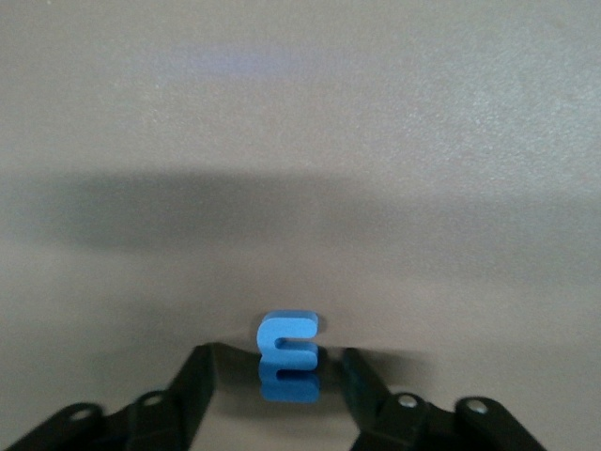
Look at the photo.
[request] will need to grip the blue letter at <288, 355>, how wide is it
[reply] 23 millimeters.
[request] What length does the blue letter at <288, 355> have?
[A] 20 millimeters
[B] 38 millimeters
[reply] [B]
